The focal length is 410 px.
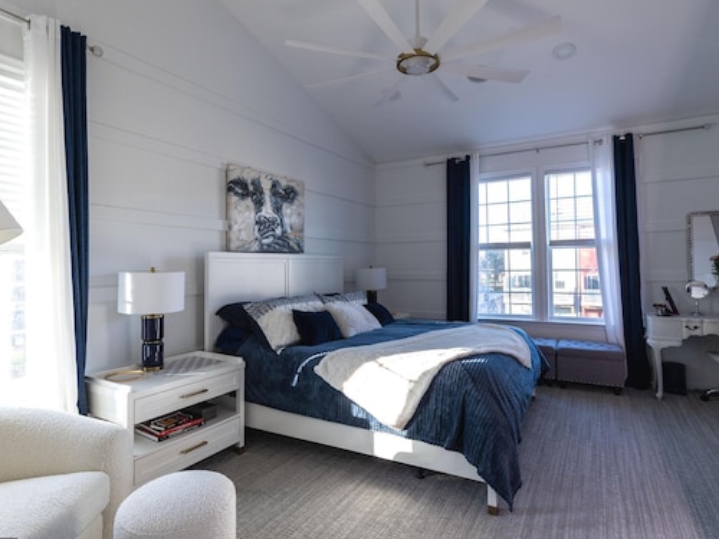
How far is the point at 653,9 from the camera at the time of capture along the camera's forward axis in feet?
9.26

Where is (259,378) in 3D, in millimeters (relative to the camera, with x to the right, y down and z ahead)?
(-695, 768, 2904)

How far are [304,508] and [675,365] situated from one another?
3766 millimetres

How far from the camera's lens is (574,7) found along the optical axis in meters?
2.91

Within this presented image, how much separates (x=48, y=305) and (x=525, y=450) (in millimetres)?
3043

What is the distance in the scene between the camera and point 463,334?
3.14m

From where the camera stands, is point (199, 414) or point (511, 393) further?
point (199, 414)

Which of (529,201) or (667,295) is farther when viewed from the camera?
(529,201)

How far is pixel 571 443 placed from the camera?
285cm

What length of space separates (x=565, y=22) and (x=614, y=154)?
1.75 m

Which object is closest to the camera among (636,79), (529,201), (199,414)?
(199,414)

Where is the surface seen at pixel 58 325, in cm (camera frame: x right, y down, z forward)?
(-161, 30, 227)

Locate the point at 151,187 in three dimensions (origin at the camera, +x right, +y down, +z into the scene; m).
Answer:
(-1.45, -0.58, 2.92)

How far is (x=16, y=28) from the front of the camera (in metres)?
2.26

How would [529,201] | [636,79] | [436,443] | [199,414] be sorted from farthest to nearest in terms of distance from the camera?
[529,201] > [636,79] > [199,414] > [436,443]

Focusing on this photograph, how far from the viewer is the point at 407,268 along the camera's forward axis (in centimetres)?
545

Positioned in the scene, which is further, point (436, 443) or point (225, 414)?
point (225, 414)

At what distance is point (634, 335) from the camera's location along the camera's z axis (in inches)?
160

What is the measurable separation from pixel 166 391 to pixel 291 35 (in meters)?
3.10

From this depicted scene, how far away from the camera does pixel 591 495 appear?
86.8 inches

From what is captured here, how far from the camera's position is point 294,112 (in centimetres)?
420

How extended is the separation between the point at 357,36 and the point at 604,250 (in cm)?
328

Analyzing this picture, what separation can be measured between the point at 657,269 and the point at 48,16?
538 cm
